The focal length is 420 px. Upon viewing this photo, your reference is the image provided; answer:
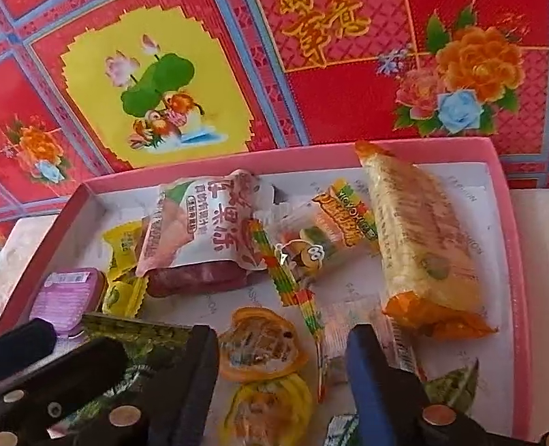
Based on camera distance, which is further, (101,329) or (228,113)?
(228,113)

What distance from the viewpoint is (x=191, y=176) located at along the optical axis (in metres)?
0.26

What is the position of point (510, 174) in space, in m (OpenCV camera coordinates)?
(0.130, -0.027, 0.204)

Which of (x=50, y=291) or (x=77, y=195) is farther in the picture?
(x=77, y=195)

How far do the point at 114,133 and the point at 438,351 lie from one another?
225mm

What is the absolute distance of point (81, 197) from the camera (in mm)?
290

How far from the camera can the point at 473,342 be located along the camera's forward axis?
0.507ft

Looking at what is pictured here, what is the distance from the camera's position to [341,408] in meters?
0.15

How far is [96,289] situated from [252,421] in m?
0.13

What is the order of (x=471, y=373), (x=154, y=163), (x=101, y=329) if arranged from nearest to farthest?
(x=471, y=373), (x=101, y=329), (x=154, y=163)

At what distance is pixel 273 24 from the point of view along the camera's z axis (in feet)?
0.58

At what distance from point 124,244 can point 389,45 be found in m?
0.18

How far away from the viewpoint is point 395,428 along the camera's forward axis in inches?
2.83

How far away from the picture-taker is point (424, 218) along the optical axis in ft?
0.55

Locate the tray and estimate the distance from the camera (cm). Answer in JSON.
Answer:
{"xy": [515, 248], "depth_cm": 14.4}

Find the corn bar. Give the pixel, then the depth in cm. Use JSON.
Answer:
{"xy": [420, 241], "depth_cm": 15.8}

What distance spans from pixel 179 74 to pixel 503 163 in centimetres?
18.0

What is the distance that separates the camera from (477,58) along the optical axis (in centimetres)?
16.1

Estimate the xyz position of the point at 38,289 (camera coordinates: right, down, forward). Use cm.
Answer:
(-16.0, 4.4, 24.9)

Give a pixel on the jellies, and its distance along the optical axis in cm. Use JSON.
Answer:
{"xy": [260, 350], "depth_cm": 17.1}
